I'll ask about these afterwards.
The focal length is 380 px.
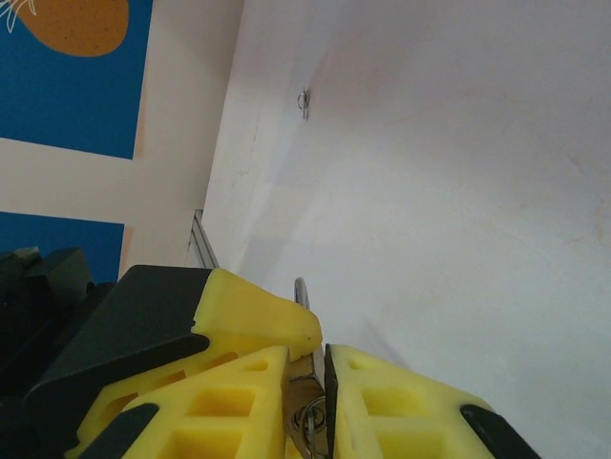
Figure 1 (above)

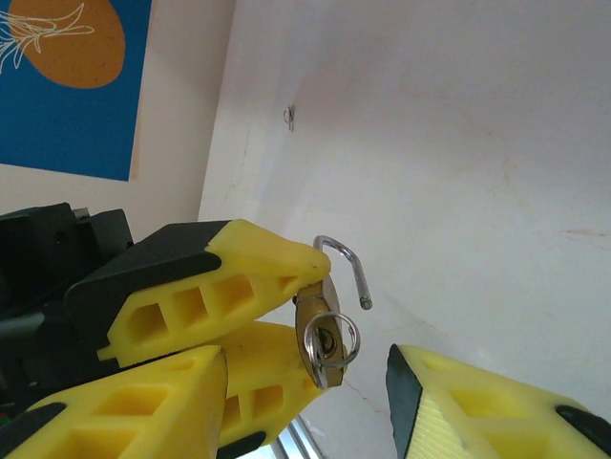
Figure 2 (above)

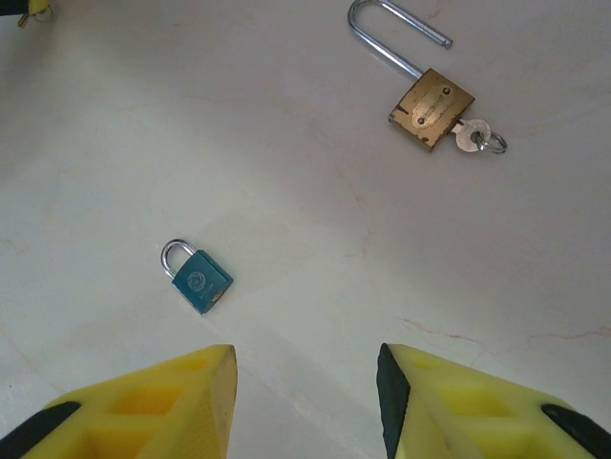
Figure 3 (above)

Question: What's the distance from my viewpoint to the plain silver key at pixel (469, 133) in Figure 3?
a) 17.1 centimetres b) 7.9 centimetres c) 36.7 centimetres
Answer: a

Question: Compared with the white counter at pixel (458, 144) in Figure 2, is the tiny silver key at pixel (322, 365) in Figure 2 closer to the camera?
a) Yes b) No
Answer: a

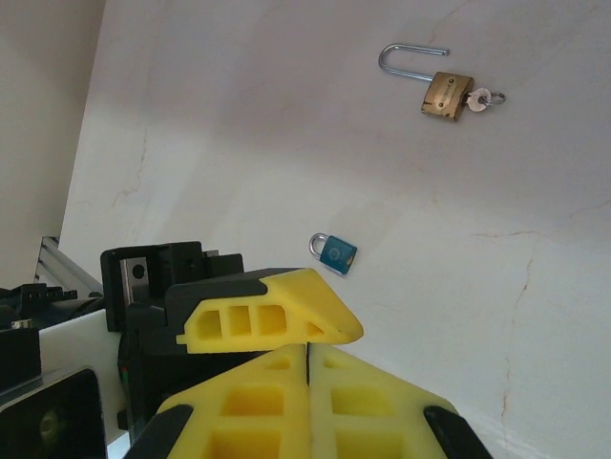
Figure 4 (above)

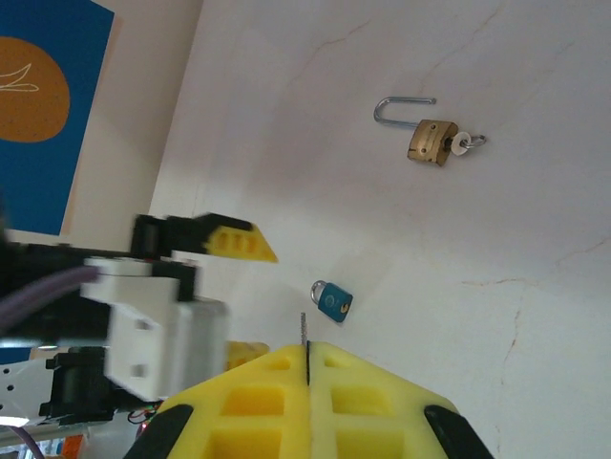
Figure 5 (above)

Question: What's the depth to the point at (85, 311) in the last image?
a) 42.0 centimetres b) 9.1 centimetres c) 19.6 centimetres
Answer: c

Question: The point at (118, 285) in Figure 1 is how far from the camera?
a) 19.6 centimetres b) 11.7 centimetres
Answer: b

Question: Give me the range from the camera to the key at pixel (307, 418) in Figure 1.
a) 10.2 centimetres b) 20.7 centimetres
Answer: a

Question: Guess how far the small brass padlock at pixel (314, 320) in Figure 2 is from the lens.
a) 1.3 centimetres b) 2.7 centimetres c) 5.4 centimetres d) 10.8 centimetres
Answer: d

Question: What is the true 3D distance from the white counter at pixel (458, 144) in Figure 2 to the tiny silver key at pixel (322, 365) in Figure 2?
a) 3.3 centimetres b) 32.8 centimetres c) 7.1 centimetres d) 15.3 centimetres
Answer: d

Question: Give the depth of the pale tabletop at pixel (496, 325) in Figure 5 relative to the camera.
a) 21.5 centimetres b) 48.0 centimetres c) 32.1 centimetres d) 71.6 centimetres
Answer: a

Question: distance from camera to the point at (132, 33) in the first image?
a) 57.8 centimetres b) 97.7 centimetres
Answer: a

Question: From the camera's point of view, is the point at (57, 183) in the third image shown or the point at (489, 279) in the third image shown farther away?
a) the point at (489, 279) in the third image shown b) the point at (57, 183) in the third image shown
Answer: b

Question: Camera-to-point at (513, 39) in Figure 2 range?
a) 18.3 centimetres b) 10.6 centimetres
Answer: a

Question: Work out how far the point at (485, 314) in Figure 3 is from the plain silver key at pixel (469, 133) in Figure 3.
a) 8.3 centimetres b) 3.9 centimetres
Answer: a

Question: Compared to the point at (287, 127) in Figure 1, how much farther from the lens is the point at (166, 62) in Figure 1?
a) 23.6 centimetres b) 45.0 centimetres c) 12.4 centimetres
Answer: a

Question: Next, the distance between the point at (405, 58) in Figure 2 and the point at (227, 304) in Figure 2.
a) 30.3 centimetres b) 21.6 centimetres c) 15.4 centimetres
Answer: b

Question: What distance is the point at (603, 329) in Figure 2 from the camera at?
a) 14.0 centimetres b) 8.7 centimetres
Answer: a

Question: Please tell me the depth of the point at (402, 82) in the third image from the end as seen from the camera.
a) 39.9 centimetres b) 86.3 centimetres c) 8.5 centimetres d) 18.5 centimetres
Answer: d

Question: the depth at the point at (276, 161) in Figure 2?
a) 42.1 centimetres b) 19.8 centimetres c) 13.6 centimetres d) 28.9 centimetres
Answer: a

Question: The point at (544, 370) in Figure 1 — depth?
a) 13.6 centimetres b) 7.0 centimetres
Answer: a

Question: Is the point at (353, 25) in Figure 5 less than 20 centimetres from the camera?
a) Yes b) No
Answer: b

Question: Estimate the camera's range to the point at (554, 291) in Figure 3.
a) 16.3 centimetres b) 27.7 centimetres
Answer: a

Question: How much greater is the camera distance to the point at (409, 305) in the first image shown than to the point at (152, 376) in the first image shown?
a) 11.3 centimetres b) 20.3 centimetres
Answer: a

